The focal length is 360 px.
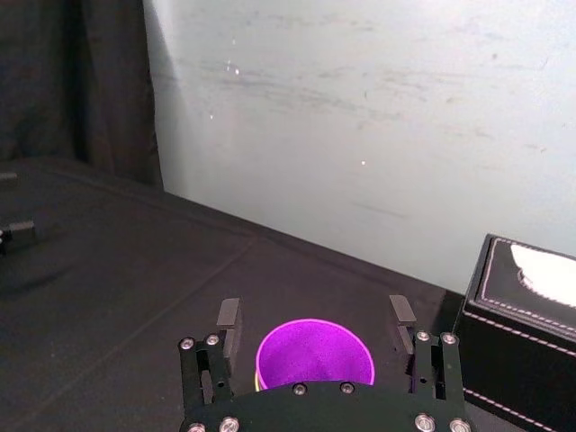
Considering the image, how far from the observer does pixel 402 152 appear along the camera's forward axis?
643 mm

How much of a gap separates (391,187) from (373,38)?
10.45 inches

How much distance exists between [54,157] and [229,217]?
481mm

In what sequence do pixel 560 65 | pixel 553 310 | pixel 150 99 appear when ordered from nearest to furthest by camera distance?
pixel 553 310
pixel 560 65
pixel 150 99

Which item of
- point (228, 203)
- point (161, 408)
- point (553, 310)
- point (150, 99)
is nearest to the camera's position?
point (553, 310)

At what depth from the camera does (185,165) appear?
984mm

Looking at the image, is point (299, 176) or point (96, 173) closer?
point (96, 173)

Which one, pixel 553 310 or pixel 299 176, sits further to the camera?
pixel 299 176

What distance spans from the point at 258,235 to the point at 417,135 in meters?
0.335

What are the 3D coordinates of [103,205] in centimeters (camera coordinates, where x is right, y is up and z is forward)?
(-30.3, 2.6, 57.0)

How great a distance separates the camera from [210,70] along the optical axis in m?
0.815

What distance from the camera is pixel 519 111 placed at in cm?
52.5

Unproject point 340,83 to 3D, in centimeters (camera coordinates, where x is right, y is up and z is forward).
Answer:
(9.1, 25.8, 65.9)

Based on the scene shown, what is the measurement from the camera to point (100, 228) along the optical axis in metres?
0.506

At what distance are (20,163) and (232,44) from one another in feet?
1.648

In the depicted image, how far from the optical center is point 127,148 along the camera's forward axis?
0.862 meters

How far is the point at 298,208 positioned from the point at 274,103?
237mm

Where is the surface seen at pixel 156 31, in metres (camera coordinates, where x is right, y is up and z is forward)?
(-0.330, 0.462, 0.856)

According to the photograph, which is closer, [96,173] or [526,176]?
[526,176]

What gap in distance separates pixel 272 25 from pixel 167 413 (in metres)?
0.680

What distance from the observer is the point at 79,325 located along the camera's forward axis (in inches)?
13.47

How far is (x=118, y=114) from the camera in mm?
836

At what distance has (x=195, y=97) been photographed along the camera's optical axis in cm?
86.9
